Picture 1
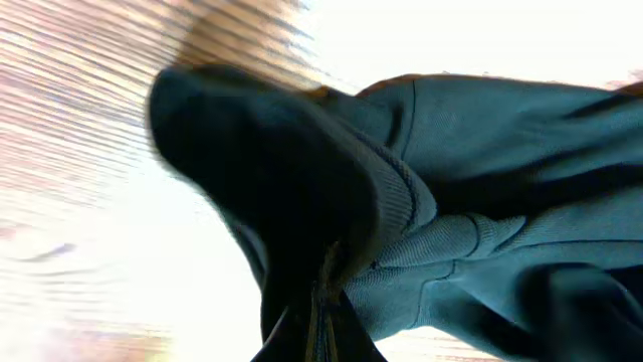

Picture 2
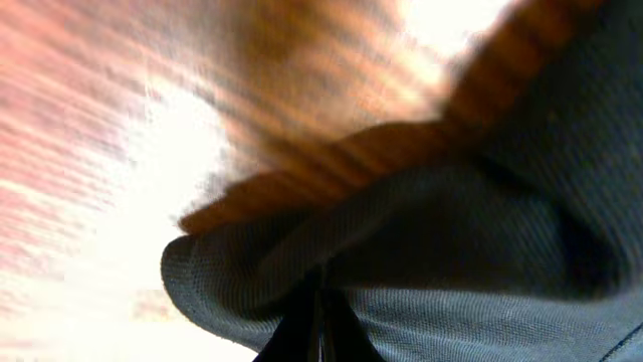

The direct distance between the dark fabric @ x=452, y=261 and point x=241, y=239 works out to 5.5 cm.
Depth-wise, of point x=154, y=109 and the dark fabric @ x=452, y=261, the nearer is point x=154, y=109.
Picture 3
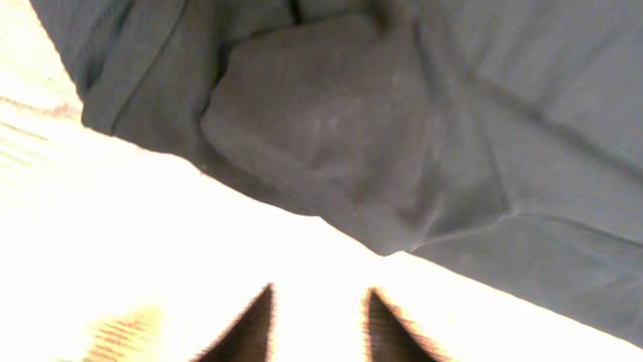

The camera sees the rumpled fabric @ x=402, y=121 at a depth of 17.2 cm.
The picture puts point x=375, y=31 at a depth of 15.3 cm.
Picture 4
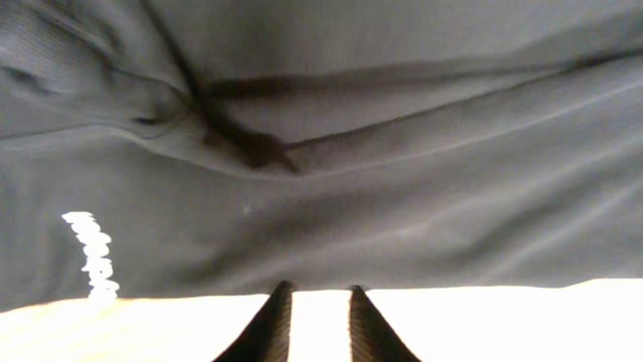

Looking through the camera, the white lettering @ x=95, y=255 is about 18.3 cm away.
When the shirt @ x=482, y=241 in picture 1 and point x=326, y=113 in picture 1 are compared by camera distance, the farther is the shirt @ x=482, y=241 in picture 1.
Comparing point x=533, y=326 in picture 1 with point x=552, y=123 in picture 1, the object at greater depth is point x=533, y=326 in picture 1.
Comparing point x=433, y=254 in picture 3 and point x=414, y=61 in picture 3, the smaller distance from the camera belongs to point x=414, y=61 in picture 3.
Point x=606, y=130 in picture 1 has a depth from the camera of 16.3 cm.
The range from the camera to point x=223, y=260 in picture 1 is 19.6 cm.
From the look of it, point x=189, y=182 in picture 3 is 17.3 cm from the camera.
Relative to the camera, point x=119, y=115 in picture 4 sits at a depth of 15.1 cm.
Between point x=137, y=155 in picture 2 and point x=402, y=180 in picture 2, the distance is 5.8 cm.
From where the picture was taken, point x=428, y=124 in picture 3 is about 17.4 cm away.
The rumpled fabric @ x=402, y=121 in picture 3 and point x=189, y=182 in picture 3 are 11.7 cm apart.
